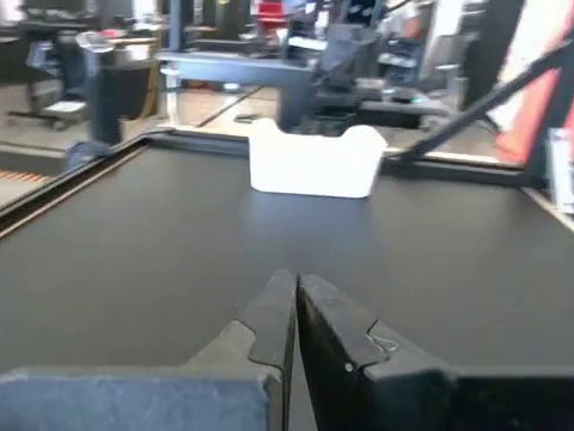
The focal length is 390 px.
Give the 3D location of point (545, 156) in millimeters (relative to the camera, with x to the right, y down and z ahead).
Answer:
(437, -100, 683)

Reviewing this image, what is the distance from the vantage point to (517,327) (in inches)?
14.17

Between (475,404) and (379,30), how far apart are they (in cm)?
57.1

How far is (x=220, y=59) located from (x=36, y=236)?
75.6 centimetres

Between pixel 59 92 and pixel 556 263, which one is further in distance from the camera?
pixel 59 92

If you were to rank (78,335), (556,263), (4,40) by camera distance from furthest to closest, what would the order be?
(4,40)
(556,263)
(78,335)

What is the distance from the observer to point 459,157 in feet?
2.53

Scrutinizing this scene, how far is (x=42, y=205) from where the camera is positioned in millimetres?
479

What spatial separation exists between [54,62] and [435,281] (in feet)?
14.23

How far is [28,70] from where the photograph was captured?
11.680ft

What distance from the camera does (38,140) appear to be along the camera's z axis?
126.57 inches

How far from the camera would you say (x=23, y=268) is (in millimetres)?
365

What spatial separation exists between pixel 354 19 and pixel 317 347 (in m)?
0.54

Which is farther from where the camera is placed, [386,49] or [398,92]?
[398,92]

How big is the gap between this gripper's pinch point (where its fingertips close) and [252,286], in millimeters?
273

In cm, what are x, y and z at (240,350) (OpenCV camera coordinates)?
(-0.8, 2.2, 6.3)

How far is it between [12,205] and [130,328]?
26.8cm

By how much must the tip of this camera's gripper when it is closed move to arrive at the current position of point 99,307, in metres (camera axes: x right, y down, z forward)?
(-0.167, 0.060, 0.218)

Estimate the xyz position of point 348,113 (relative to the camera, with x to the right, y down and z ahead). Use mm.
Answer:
(105, -177, 681)

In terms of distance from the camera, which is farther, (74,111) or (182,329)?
(74,111)

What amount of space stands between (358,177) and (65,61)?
4.08m

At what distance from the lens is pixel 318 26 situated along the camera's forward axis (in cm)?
53.3

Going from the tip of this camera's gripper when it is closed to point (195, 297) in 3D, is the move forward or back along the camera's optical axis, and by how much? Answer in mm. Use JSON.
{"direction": "forward", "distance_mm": 243}

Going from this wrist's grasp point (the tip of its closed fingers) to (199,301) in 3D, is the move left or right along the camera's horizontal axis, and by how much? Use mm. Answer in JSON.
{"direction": "left", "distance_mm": 83}

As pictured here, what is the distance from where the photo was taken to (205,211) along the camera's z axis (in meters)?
0.51

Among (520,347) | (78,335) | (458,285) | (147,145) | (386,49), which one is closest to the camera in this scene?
(78,335)

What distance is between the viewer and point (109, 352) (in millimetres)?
285
